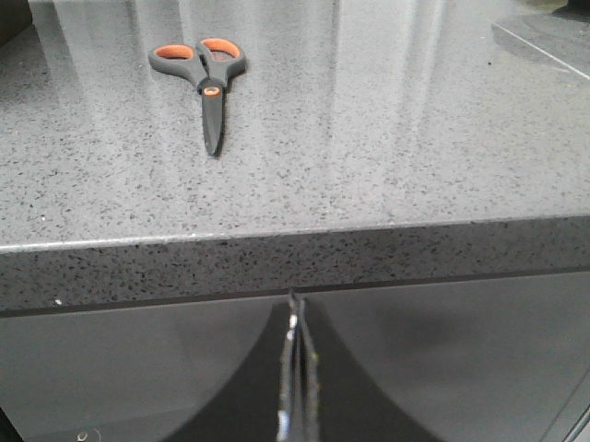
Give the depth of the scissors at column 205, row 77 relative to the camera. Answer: That's 34.8 centimetres.
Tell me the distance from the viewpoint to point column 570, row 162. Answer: 27.5 centimetres from the camera.
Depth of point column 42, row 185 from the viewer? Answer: Depth: 24.4 centimetres.
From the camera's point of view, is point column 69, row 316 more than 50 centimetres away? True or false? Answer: False.
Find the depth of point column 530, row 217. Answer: Close to 23.2 centimetres.
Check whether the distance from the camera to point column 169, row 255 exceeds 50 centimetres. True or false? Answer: False.
